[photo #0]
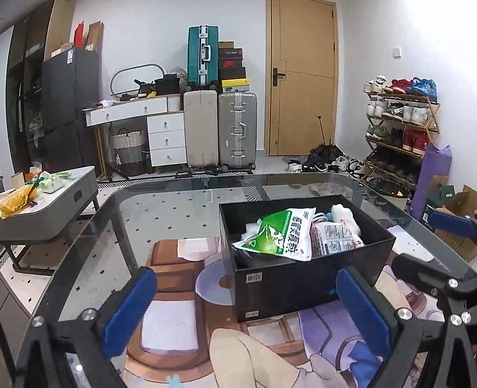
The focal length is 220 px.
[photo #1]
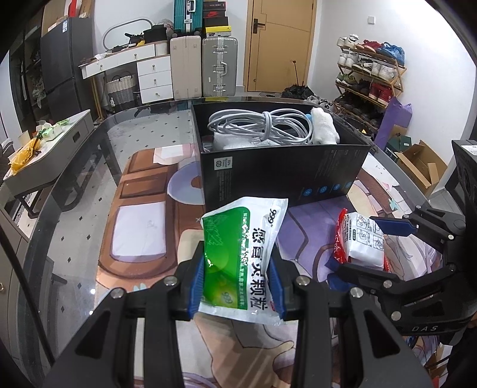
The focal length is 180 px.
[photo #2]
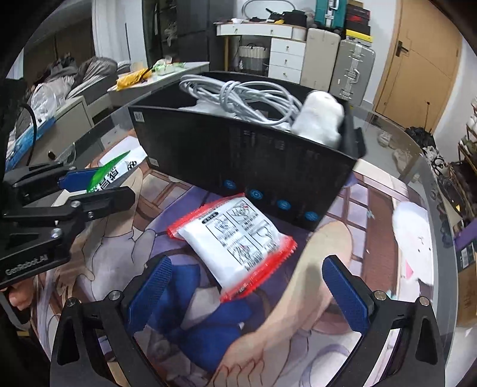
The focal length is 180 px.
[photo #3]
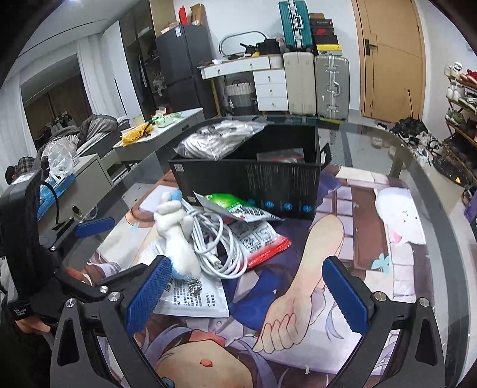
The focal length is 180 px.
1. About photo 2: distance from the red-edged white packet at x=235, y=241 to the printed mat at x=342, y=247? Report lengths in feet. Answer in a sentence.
The printed mat at x=342, y=247 lies at a distance from the red-edged white packet at x=235, y=241 of about 0.3 feet.
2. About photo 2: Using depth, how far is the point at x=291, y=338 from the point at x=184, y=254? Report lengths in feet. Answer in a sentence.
Measured in 3D, the distance from the point at x=291, y=338 to the point at x=184, y=254 is 0.3 feet.
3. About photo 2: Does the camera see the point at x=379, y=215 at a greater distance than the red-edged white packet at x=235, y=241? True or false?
True.
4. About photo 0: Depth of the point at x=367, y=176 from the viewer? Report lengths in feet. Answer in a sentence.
The z-distance from the camera to the point at x=367, y=176 is 5.7 feet.
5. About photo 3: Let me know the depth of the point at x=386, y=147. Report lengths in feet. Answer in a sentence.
Seen from the camera, the point at x=386, y=147 lies at a depth of 1.1 feet.
